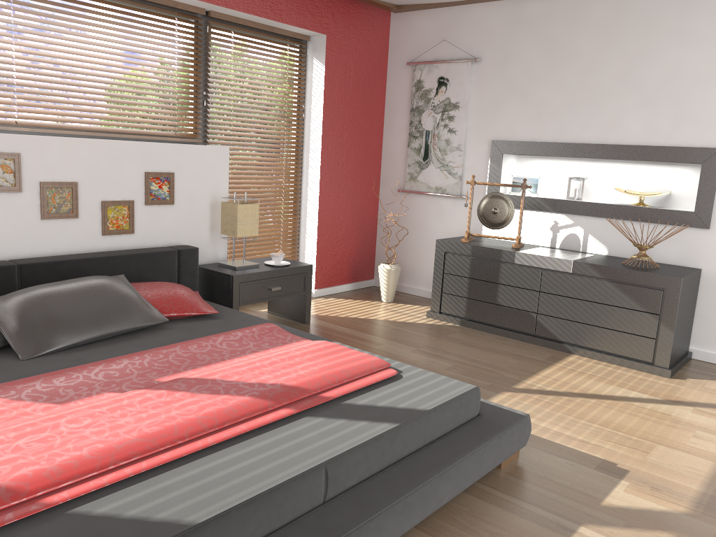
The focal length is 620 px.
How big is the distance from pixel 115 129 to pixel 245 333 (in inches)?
71.1

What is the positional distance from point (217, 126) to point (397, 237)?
1.68m

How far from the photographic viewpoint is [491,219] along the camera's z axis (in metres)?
4.58

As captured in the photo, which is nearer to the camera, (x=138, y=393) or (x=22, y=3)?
(x=138, y=393)

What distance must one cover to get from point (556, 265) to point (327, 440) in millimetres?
2609

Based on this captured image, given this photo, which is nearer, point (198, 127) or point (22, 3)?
point (22, 3)

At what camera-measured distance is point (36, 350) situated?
100.0 inches

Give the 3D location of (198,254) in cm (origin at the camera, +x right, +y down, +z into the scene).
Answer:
(-106, -10, 413)

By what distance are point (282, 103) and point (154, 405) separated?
340cm

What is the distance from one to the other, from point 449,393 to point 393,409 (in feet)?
0.97

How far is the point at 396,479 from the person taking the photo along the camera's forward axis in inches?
78.0

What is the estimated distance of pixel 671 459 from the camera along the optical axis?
8.69ft

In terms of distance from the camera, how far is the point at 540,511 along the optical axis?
7.18ft

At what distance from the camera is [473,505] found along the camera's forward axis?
2.20 metres

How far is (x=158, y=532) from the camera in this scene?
144 cm

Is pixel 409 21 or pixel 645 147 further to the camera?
pixel 409 21

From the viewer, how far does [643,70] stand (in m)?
4.14

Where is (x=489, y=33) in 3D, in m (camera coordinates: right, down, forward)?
(1.02, -1.83, 4.81)

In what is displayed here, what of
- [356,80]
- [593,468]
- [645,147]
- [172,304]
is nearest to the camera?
[593,468]

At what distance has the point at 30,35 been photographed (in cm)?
344

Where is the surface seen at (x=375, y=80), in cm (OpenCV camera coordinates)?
(15, -163, 537)

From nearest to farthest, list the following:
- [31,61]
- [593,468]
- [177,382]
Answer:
[177,382] < [593,468] < [31,61]

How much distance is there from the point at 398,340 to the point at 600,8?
267 cm
